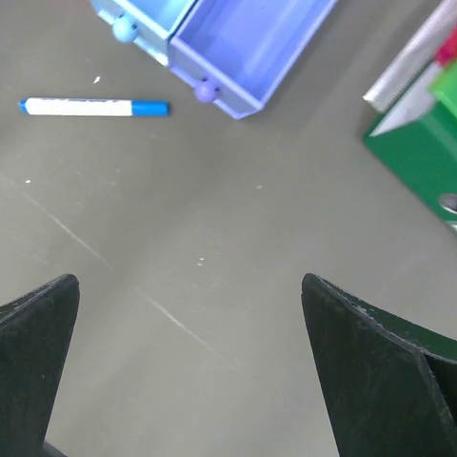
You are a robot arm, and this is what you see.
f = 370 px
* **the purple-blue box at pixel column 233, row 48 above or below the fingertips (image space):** above
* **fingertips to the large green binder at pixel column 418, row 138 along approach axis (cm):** 14.7
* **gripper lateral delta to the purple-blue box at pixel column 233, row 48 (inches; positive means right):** 1.3
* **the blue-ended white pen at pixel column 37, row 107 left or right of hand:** left
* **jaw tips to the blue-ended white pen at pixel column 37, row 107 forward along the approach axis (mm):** 199
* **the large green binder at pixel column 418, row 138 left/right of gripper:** right
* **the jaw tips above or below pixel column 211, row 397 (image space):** above
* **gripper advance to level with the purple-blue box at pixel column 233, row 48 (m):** 0.241
